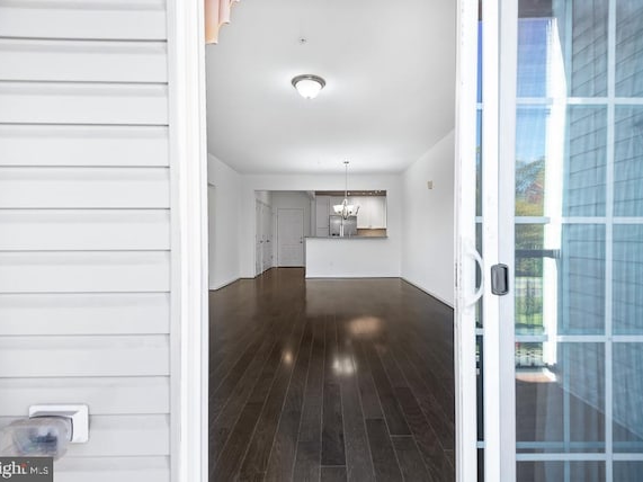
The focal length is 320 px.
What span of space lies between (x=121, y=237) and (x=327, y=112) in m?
3.39

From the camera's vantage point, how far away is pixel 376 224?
1047cm

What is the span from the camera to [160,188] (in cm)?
101

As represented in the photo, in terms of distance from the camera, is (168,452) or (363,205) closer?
(168,452)

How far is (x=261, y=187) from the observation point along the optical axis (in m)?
7.95

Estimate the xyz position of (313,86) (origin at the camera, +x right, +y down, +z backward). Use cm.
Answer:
(-7, -148, -305)

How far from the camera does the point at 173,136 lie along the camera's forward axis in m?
1.00

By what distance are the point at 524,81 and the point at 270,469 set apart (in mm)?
1832

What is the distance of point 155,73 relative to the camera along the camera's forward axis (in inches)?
39.2

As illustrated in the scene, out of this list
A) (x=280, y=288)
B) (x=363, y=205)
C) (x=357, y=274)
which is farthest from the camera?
(x=363, y=205)

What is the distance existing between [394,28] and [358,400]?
2631 mm

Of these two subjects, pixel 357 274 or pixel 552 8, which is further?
pixel 357 274

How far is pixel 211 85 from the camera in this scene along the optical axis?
10.7 ft

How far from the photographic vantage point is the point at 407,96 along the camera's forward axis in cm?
344

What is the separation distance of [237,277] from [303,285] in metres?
1.77

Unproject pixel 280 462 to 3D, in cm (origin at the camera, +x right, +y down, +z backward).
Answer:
(-19, 105, -152)

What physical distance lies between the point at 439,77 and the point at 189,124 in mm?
2800

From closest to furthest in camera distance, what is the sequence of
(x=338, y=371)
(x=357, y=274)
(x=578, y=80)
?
(x=578, y=80), (x=338, y=371), (x=357, y=274)

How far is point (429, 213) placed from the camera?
5.62m

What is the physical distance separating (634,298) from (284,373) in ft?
7.08

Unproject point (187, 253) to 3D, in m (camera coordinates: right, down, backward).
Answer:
(-0.41, 0.04, -1.01)

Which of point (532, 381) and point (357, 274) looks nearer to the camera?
point (532, 381)

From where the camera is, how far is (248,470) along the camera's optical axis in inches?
58.3
